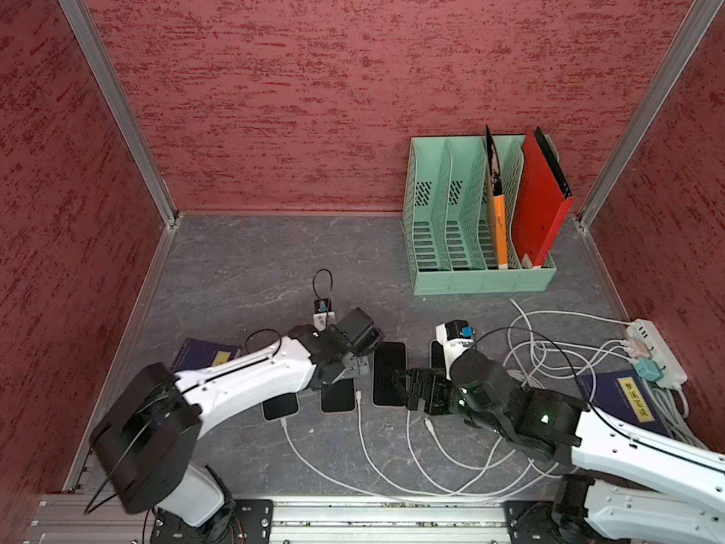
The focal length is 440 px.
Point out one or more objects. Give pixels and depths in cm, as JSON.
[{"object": "white charging cable loose end", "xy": [452, 458], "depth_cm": 82.0}, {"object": "white charging cable bundle", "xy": [541, 344], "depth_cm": 93.8}, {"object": "red folder", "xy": [547, 203], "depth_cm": 86.1}, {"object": "orange black book", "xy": [498, 221], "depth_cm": 89.3}, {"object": "white power strip", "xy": [673, 375], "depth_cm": 90.0}, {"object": "green plastic file organizer", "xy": [451, 247], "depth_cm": 115.5}]
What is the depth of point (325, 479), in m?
0.80
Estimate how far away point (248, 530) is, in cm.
74.4
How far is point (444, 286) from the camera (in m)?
1.04
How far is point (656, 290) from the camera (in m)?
1.00
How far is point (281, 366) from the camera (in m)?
0.55
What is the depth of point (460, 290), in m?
1.06
